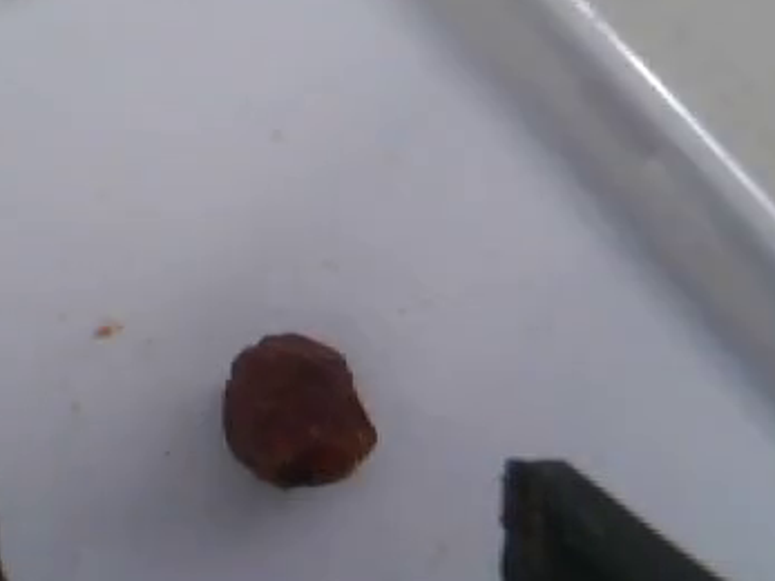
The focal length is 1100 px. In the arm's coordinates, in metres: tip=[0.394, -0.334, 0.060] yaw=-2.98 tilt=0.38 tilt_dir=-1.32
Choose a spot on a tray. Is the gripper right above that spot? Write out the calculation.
Tray: pixel (293, 94)
Going straight down, the gripper lands at: (249, 459)
Error right in the image ≈ 0.007 m
Error up in the image ≈ 0.064 m
Image right, in the arm's axes = (cos(yaw), sin(yaw)) = (cos(-2.98), sin(-2.98)) = (-0.987, -0.161)
Image up, in the arm's axes = (-sin(yaw), cos(yaw)) = (0.161, -0.987)
Move = error right * image right + error up * image up = 0.007 * (-0.987, -0.161) + 0.064 * (0.161, -0.987) = (0.003, -0.064) m
Goal = tip + move = (0.394, -0.334) + (0.003, -0.064) = (0.397, -0.398) m
Length of the move = sqrt(0.003^2 + (-0.064)^2) = 0.064 m
Lined up (within 0.02 m)? 0.064 >= 0.02, so no
